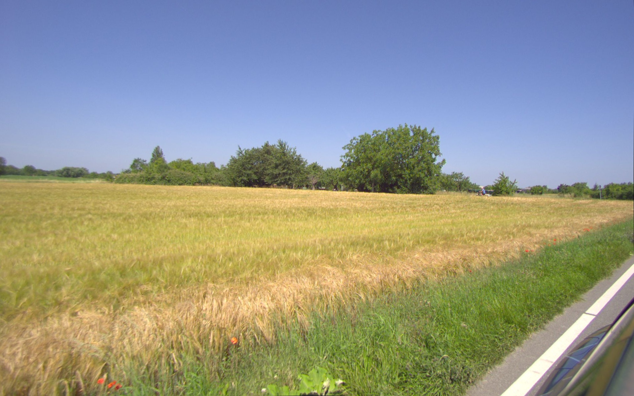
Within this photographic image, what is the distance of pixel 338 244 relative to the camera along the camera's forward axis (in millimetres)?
8616

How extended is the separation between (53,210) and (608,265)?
19.1 meters

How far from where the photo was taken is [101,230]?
10.6 m

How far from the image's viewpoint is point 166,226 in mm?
12283

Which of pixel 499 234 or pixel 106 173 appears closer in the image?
pixel 499 234

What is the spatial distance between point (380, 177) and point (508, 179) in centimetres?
2490

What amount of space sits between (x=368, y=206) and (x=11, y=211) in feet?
66.3

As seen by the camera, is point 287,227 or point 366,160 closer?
point 287,227

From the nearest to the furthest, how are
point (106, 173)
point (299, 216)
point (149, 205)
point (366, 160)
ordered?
point (299, 216)
point (149, 205)
point (366, 160)
point (106, 173)

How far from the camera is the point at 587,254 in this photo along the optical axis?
7.09 meters

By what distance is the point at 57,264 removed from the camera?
7064mm

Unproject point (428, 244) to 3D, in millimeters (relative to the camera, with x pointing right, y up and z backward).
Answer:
(3163, -1320, -8997)

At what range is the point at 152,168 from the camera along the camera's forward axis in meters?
66.9

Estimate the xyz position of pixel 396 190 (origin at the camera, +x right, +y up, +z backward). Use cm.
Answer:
(1236, 59, -4840)

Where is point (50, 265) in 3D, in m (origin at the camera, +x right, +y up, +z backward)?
(-5.63, -1.47, -7.03)

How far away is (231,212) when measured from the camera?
1737 centimetres

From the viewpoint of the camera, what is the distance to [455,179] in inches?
2829

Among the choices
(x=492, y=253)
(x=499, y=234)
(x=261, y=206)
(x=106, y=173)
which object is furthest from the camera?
(x=106, y=173)

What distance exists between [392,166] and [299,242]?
39.7m

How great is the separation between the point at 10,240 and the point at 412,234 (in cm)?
1147

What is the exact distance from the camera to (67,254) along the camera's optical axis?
7.42 metres

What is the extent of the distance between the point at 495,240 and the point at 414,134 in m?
39.1

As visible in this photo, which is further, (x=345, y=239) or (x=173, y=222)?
(x=173, y=222)
